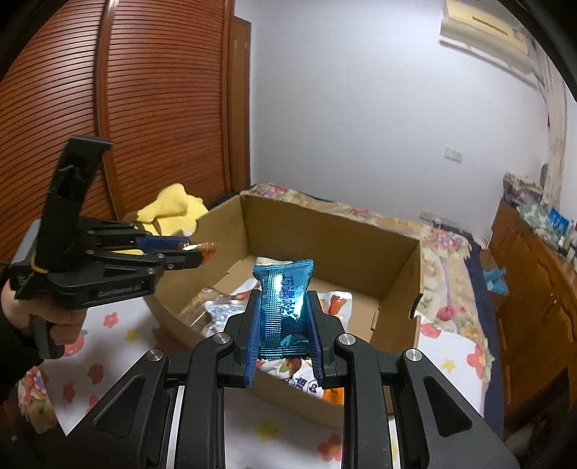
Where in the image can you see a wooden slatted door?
(108,108)

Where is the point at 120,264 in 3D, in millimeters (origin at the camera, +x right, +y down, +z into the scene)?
(-117, 18, 129)

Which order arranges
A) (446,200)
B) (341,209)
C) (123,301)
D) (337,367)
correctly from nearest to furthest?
(337,367)
(123,301)
(341,209)
(446,200)

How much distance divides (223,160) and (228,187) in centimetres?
17.7

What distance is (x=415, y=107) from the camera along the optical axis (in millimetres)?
1312

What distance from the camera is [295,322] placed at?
10.5 centimetres

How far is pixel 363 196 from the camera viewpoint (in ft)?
6.372

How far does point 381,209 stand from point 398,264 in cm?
181.7

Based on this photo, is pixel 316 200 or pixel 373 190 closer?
pixel 316 200

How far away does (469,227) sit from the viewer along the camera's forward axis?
152.0 centimetres

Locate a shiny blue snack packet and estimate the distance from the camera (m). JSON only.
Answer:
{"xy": [283, 303], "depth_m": 0.111}

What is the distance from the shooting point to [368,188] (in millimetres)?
1885

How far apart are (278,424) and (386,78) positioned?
2.051 meters

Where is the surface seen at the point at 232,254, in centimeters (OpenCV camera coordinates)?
(-9.0, 2.8, 39.3)

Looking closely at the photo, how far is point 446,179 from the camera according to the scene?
1.466 m

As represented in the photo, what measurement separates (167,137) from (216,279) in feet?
2.611

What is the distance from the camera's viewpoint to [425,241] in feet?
3.275

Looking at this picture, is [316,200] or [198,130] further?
[316,200]

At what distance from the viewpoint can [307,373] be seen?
0.211 metres
